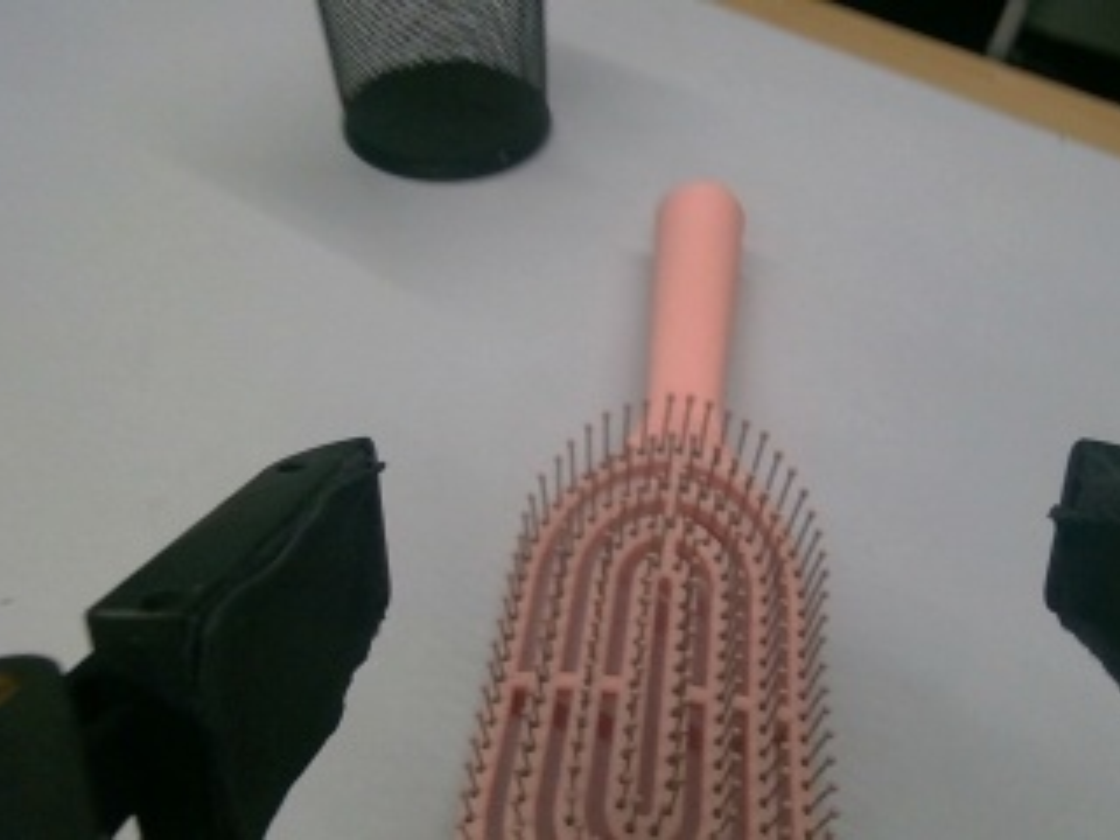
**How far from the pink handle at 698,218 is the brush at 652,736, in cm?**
15.4 cm

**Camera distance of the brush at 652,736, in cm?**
16.0 cm

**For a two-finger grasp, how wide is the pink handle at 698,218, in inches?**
0.9 in

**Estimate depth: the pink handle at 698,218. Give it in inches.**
9.5 in

